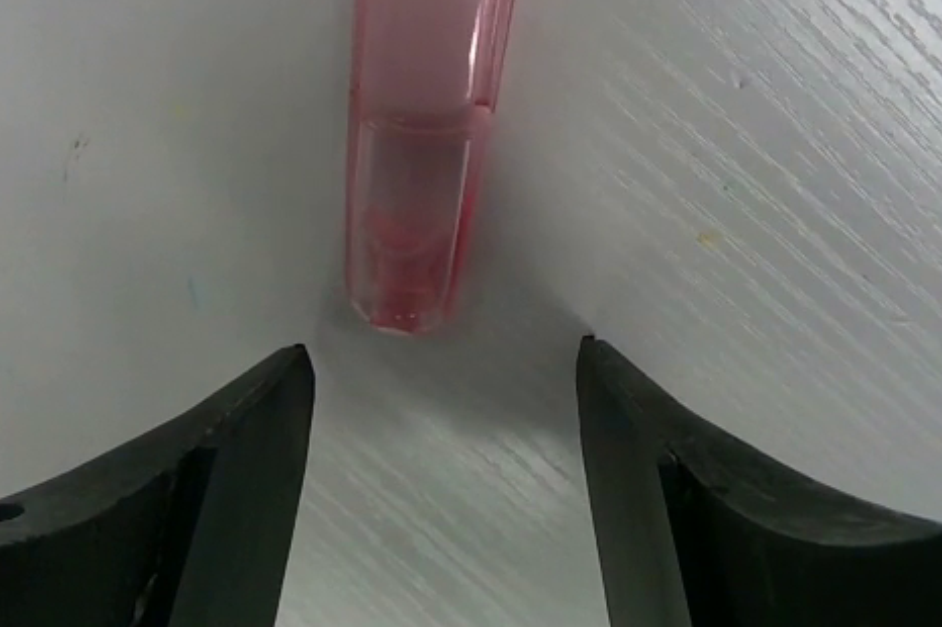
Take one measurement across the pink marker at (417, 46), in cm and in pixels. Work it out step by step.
Physical span: about 2.5 cm
Endpoints: (354, 43), (503, 52)
Span in the image = sqrt((503 - 354)^2 + (52 - 43)^2) = 149 px
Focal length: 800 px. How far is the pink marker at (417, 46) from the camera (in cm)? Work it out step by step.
Depth = focal length * physical span / span in the image = 800 * 2.5 / 149 = 13.4 cm
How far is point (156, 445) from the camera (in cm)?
9.6
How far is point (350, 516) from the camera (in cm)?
17.1
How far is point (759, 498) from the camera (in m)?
0.077
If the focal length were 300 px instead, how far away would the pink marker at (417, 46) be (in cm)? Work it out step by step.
Depth = focal length * physical span / span in the image = 300 * 2.5 / 149 = 5.0 cm
